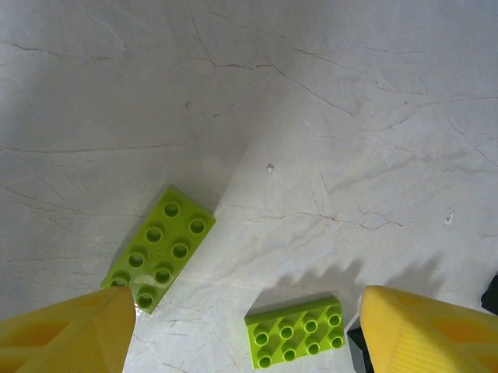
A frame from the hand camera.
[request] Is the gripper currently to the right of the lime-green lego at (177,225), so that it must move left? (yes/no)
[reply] Yes
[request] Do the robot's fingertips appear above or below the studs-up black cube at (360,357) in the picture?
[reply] Above
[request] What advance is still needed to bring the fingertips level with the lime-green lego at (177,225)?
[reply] 6.9 centimeters
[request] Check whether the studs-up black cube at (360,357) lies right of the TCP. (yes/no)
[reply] Yes
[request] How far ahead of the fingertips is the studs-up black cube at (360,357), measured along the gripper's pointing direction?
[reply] 6.0 centimeters
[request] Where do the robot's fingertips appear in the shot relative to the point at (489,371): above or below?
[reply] Above
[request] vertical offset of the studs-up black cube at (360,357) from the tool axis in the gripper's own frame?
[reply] Down by 11.3 centimeters
